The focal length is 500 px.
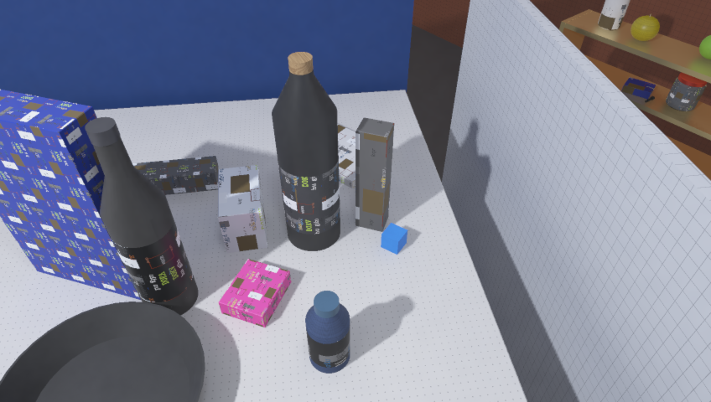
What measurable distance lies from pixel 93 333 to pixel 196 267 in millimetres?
166

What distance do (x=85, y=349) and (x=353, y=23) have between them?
0.791m

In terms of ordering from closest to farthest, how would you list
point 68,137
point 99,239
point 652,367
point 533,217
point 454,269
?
1. point 68,137
2. point 652,367
3. point 99,239
4. point 454,269
5. point 533,217

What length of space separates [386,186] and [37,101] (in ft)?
1.536

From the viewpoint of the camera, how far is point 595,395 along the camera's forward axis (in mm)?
695

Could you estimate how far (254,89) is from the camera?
3.744 feet

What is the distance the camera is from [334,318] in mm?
581

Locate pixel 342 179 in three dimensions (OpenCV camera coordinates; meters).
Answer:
(-0.024, -0.039, 0.908)

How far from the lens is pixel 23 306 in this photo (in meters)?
0.714

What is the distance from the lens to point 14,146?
561 millimetres

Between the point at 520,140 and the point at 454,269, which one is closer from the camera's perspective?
the point at 454,269

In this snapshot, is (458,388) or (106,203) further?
(458,388)

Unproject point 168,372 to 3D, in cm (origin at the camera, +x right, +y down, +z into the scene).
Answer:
(-23.9, 21.9, 63.6)

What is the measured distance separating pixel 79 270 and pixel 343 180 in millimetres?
444

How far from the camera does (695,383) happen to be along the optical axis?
0.506 metres

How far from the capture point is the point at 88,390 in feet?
2.026

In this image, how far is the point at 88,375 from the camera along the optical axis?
24.89 inches

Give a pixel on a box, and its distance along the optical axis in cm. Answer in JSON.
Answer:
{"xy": [255, 292], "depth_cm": 69.8}

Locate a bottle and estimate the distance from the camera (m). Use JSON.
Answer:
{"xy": [141, 224], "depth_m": 0.578}
